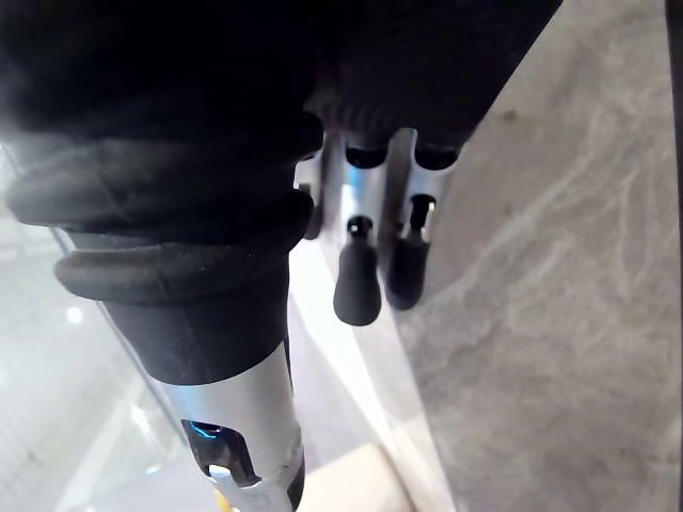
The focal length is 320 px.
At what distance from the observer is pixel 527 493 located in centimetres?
14.7

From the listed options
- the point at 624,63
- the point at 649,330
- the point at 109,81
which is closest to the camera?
the point at 109,81

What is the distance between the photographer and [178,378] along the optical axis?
0.065 meters

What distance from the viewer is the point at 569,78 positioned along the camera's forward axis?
4.00 inches

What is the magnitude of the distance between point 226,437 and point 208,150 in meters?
0.063

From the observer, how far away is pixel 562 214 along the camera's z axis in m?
0.113

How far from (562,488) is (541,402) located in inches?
2.19

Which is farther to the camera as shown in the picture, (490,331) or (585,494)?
(585,494)

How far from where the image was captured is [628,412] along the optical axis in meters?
0.146

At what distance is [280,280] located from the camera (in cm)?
6.4

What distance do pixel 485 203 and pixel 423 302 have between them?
1.53 inches

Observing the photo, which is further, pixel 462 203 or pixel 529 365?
pixel 529 365

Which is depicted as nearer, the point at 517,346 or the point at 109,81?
the point at 109,81

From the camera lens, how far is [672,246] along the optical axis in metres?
0.127

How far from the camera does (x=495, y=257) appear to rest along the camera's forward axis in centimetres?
11.2

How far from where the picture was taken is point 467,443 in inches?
5.21

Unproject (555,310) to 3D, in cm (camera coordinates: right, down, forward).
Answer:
(8.5, 1.6, 12.3)

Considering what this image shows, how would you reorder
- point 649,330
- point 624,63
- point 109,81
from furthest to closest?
1. point 649,330
2. point 624,63
3. point 109,81

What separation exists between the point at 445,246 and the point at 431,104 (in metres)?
0.051

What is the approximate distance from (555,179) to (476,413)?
9.2cm

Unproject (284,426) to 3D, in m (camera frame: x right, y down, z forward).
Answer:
(-0.012, 0.040, 0.081)

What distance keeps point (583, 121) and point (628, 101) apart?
19mm

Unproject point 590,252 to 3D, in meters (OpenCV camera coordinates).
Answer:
(0.096, -0.006, 0.120)
